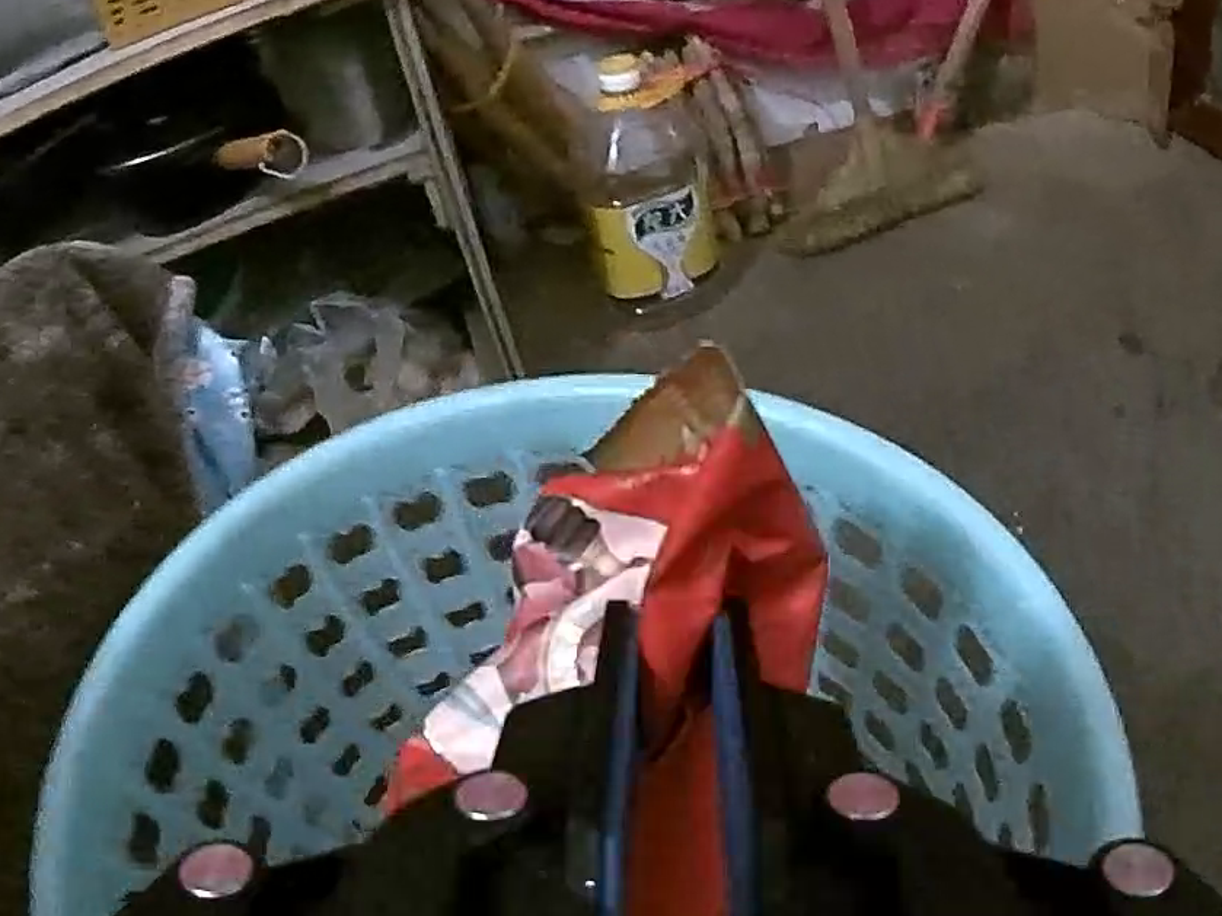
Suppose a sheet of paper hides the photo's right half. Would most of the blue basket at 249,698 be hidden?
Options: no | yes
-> no
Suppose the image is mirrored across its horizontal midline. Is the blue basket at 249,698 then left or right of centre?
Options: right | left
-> left
